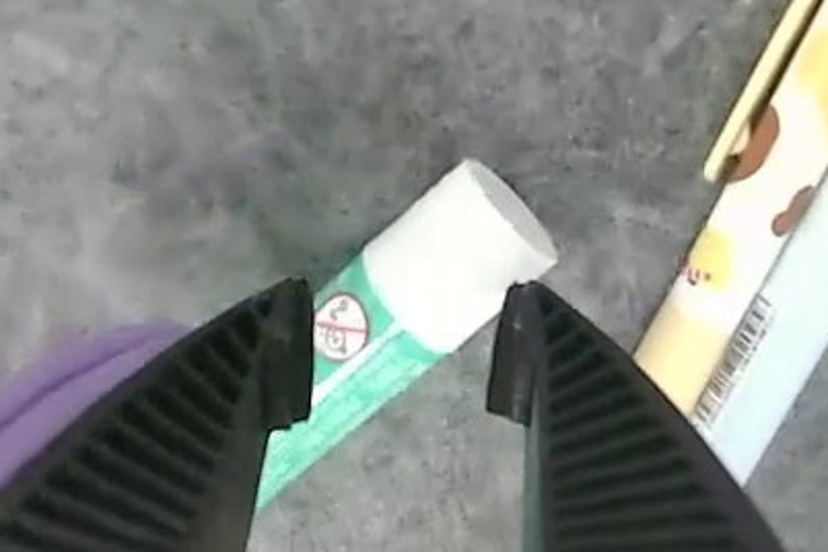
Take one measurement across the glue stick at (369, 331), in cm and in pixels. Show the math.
Real span ≈ 1.9 cm
Edges: (327, 284), (413, 381)
Span in the image = √((413 - 327)² + (381 - 284)²) = 130 px
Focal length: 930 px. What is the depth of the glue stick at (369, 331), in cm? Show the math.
Depth = focal length × real span / span in the image = 930 × 1.9 / 130 = 13.6 cm
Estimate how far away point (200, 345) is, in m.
0.11
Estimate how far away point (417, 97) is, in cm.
14.1
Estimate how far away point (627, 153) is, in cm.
13.8
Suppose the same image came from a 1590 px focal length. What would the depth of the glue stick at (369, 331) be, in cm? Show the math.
Depth = focal length × real span / span in the image = 1590 × 1.9 / 130 = 23.2 cm
